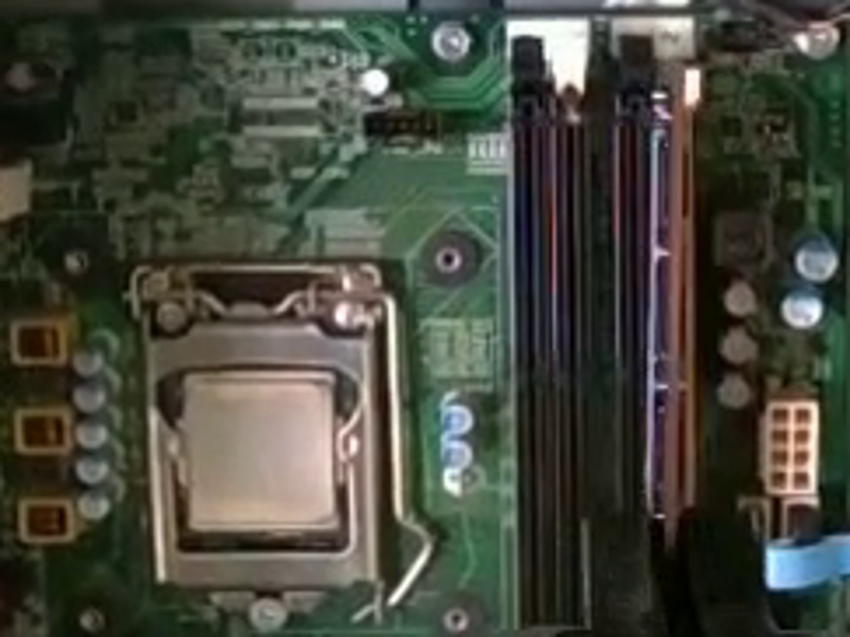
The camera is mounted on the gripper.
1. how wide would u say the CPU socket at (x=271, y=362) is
5.0 cm.
